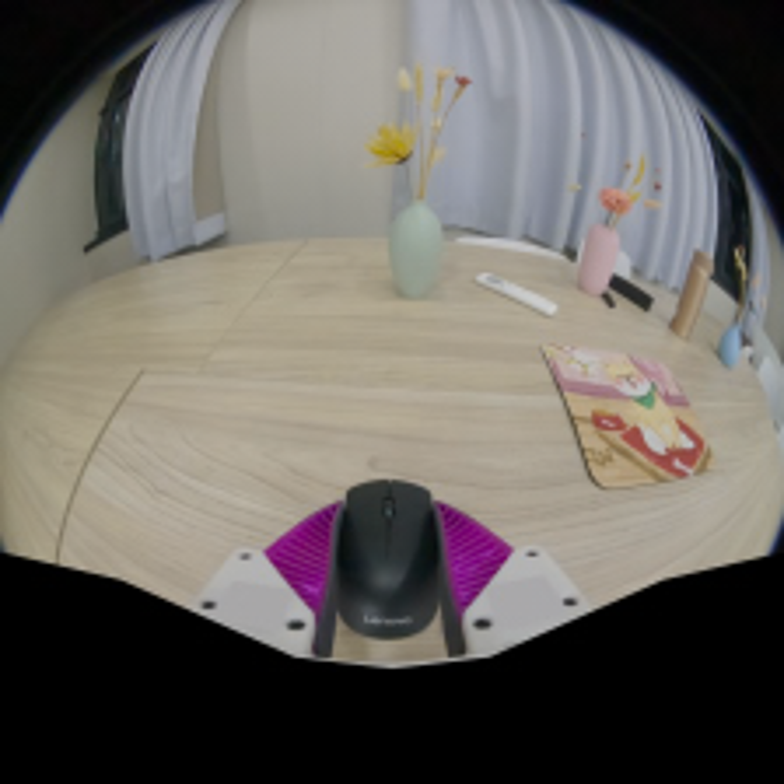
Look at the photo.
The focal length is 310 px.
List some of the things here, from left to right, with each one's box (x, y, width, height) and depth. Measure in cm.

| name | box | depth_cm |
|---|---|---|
| yellow flower | [368, 122, 48, 46] | 26.6 |
| light green vase | [388, 200, 56, 98] | 34.4 |
| white remote control | [476, 273, 80, 42] | 45.8 |
| cartoon mouse pad | [542, 343, 168, 143] | 25.8 |
| pink vase | [578, 224, 42, 70] | 42.7 |

